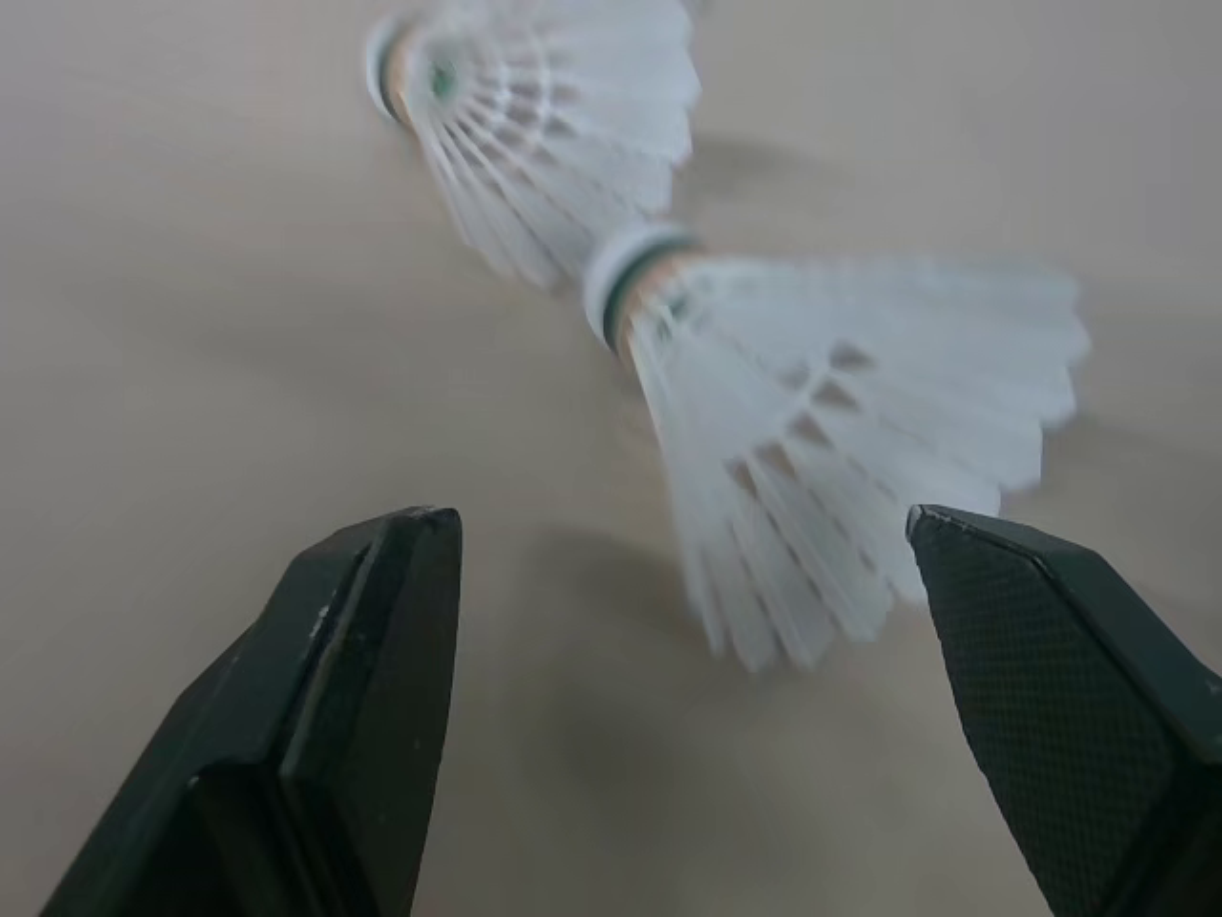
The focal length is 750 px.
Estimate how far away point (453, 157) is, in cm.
16.8
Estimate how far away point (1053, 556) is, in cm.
7.5
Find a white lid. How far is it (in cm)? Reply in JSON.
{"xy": [631, 243], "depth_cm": 12.8}
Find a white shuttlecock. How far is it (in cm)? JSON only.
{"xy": [545, 109], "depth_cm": 16.8}
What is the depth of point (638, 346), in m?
0.125
